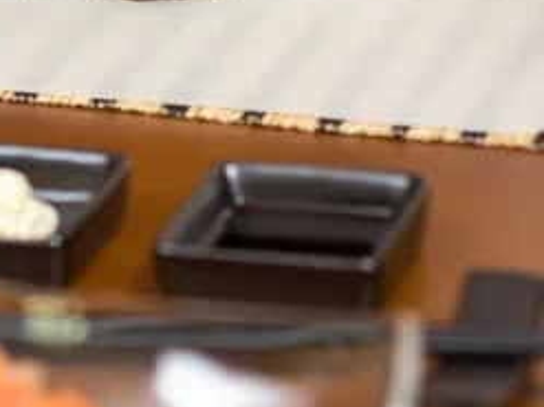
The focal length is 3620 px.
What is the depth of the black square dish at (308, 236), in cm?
98.7
